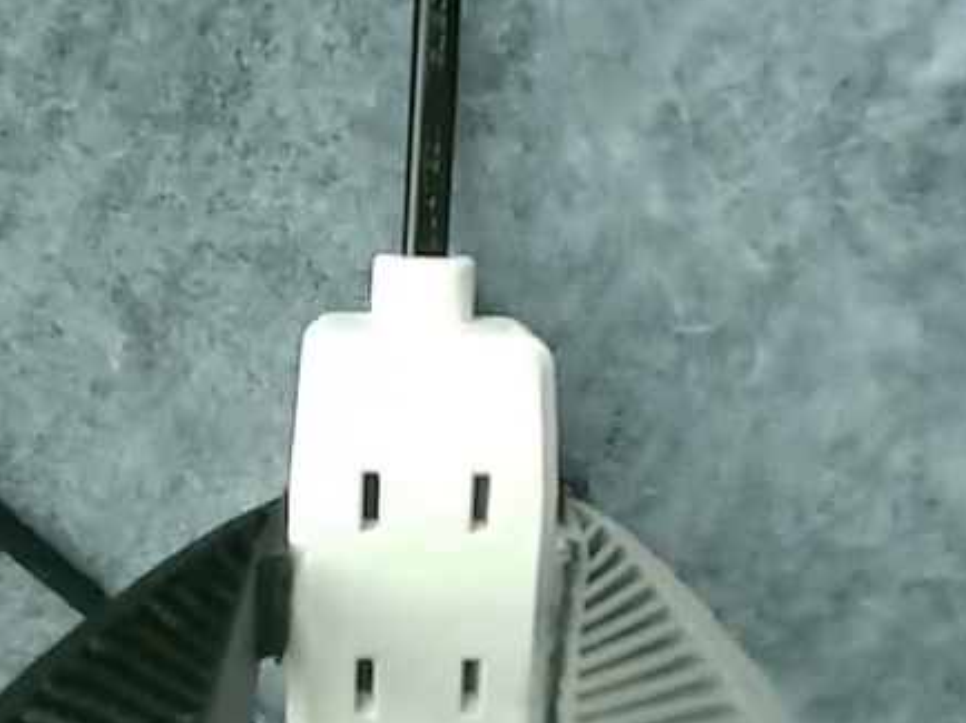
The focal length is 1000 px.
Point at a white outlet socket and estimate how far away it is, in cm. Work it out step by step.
Pixel: (419, 397)
Endpoints: (288, 501), (555, 505)
Apparent span = √((555 − 288)² + (505 − 501)²) = 267 px
Real span ≈ 3.0 cm
Distance = focal length × real span ÷ apparent span = 1000 × 3.0 ÷ 267 = 11.2 cm
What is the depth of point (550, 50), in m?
0.118
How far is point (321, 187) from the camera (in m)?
0.126
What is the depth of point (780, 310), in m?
0.122
